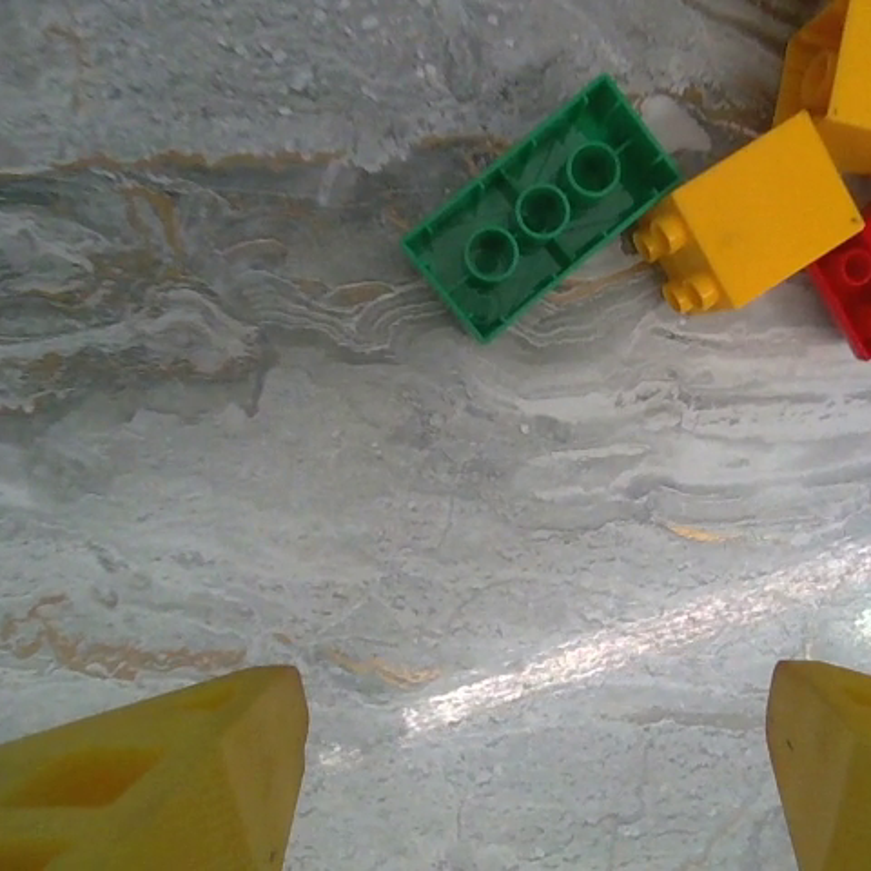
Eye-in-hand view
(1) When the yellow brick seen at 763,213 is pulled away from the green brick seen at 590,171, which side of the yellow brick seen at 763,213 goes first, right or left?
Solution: right
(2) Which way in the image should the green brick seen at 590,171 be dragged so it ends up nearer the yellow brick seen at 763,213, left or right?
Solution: right
